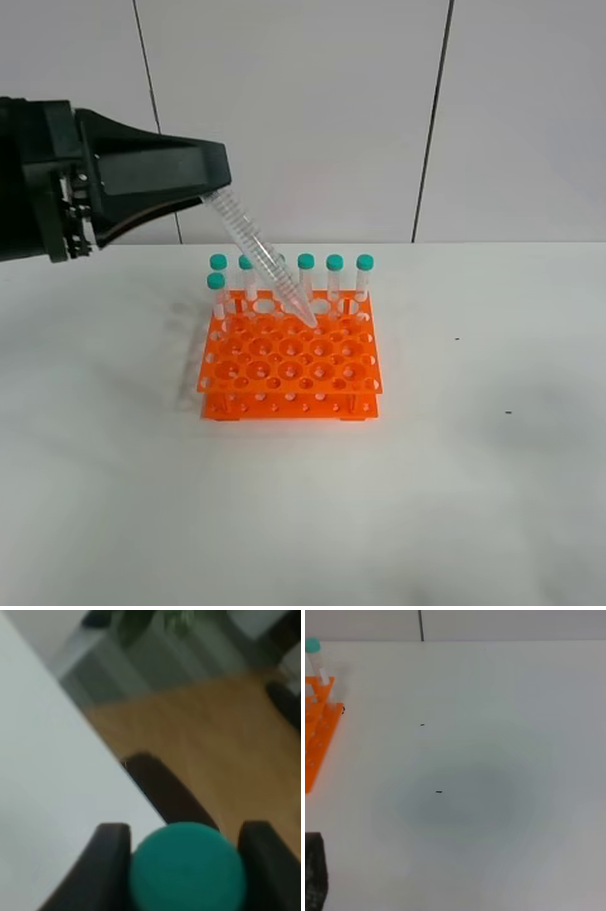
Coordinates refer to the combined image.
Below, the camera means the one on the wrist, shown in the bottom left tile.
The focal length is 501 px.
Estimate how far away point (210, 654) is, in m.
1.710
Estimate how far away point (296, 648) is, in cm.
204.5
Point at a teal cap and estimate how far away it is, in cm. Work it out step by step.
Pixel: (188, 885)
Edge pixels: (129, 889), (246, 889)
Size in pixels = 246 - 129 = 117 px
Physical size: about 2.0 cm
Depth = focal length * physical size / size in pixels = 501 * 2.0 / 117 = 8.6 cm
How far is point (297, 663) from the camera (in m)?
2.024
